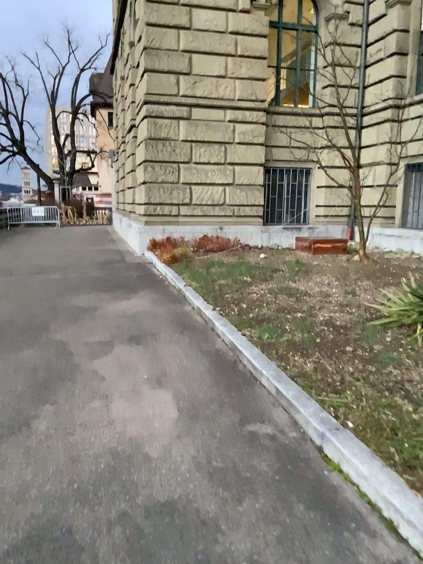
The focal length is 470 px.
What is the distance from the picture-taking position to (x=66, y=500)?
2223mm

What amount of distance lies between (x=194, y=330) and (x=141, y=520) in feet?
9.54

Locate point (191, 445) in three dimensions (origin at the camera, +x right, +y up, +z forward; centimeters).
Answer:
(-11, -99, 272)

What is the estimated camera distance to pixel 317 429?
2.73 meters

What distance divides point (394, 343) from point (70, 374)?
9.17 feet

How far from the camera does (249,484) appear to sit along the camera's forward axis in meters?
2.36

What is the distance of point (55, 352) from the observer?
167 inches

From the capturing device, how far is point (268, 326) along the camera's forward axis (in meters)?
4.71

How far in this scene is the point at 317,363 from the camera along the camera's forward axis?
3764 millimetres

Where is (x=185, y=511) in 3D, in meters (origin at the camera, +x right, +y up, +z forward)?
(-0.12, -1.09, 2.16)

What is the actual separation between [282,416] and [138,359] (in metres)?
1.53

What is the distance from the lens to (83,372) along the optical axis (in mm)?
3820

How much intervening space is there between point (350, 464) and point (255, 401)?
102 cm

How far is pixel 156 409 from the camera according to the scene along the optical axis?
3.17 meters

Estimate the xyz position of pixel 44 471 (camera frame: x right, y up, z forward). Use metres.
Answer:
(-0.88, -1.03, 2.46)

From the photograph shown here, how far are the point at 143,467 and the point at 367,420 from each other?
1.39 meters

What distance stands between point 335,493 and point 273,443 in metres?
0.52

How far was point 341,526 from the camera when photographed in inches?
81.9
